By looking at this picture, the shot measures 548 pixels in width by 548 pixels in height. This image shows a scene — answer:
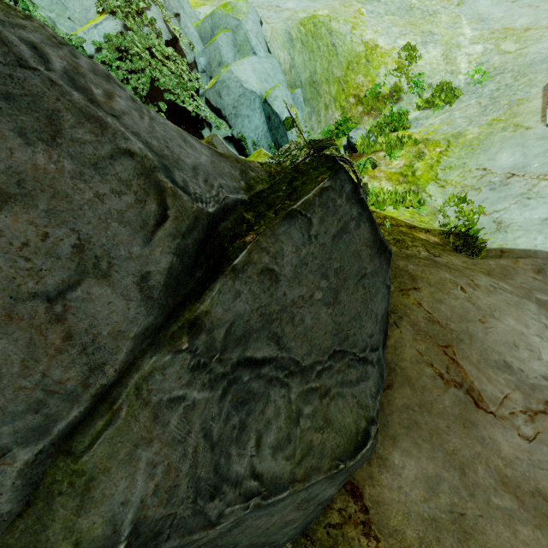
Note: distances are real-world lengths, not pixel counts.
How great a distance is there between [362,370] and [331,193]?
1462mm

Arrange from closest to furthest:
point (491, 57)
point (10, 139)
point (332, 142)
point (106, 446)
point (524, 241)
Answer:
1. point (10, 139)
2. point (106, 446)
3. point (332, 142)
4. point (524, 241)
5. point (491, 57)

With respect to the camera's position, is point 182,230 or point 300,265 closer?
point 182,230

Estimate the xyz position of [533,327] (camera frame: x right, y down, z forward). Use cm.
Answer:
(326, 67, 344)

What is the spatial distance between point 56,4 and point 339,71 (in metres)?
9.51

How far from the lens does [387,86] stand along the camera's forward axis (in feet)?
35.5

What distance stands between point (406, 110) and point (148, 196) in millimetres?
11971

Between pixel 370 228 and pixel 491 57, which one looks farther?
pixel 491 57

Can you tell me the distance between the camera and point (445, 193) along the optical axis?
7309mm

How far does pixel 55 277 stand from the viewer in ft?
3.34

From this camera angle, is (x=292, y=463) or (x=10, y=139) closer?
(x=10, y=139)

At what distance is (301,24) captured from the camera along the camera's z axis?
1122 cm

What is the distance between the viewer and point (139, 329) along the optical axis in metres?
1.20

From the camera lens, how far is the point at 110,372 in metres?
1.14

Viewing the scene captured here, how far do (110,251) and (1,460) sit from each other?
2.62 feet

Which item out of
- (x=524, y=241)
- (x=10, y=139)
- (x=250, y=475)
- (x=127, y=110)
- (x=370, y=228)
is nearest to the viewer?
(x=10, y=139)

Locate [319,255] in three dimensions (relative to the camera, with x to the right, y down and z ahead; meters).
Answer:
(0.29, -0.12, 1.75)

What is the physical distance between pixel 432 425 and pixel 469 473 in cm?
50

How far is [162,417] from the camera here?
1239 millimetres

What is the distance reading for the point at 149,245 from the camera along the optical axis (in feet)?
3.94

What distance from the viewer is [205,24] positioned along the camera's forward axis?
11750 mm

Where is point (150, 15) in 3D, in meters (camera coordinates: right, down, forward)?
(-3.65, -7.63, 8.09)

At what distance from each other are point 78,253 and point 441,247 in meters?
5.54
